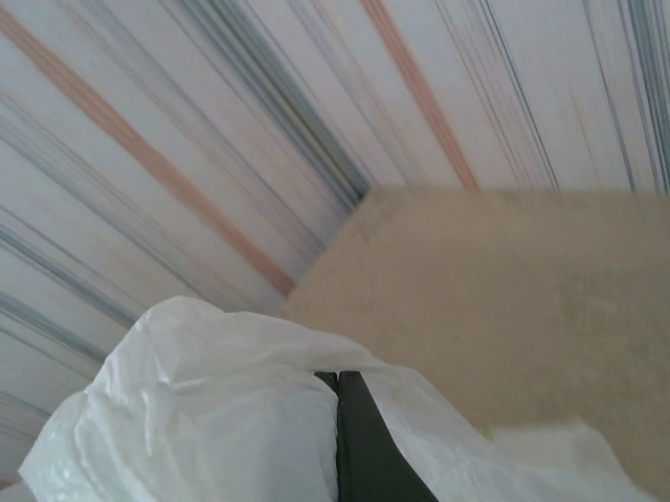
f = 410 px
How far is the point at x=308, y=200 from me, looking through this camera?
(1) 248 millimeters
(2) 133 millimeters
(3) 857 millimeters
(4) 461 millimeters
(3) 857 millimeters
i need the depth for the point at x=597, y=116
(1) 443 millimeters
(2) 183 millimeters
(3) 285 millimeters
(1) 443 millimeters
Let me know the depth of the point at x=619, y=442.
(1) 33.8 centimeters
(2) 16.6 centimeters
(1) 33.8 centimeters
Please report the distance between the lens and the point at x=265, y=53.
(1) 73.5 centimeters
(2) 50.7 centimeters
(1) 73.5 centimeters
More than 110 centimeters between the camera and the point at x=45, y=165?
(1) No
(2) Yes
(1) No
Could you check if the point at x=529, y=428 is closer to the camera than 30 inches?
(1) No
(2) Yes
(2) Yes
